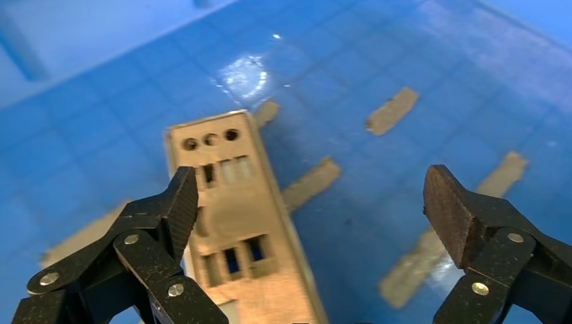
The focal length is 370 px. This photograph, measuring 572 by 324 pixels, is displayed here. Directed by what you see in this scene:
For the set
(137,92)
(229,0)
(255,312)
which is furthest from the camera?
(229,0)

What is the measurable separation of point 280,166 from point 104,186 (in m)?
0.088

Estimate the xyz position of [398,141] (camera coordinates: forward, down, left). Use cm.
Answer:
(19.8, -1.1, -6.0)

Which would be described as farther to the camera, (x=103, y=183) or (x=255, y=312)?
(x=103, y=183)

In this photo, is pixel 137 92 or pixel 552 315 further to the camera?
pixel 137 92

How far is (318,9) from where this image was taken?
257 millimetres

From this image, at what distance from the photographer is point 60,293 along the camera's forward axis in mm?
87

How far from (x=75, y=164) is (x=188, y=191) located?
0.280ft

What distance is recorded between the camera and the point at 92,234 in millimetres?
167

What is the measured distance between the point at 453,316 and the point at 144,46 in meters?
0.228

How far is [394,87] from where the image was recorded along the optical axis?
0.719 ft

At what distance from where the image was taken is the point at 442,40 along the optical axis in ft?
0.792

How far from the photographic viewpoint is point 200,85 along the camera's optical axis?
217 mm

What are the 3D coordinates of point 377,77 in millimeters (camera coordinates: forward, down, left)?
(223, -52, -56)

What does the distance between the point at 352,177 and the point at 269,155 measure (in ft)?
0.146

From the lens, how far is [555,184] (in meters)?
0.185

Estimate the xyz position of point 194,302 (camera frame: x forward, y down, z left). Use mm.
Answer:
(82, 31, 20)

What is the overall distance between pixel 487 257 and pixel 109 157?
174 millimetres

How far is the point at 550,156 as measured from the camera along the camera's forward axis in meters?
0.194

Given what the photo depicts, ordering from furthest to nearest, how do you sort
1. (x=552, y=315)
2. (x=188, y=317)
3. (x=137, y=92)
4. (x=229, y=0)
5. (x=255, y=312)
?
(x=229, y=0)
(x=137, y=92)
(x=255, y=312)
(x=552, y=315)
(x=188, y=317)

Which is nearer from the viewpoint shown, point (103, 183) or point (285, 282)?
point (285, 282)

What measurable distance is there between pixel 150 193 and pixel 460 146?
6.40 inches

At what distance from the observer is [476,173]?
0.187 meters
